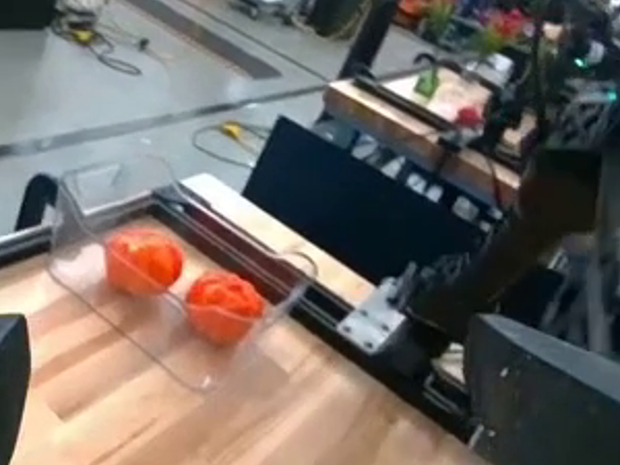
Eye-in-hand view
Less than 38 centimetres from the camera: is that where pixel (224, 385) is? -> no
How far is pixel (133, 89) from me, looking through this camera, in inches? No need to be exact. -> Looks like 140 inches.
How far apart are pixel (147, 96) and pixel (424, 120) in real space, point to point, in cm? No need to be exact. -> Somewhere around 205 centimetres.
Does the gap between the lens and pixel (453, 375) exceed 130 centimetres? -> no
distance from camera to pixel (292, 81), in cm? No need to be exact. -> It's roughly 485 centimetres from the lens.
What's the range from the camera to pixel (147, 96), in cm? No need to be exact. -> 355 centimetres or so.
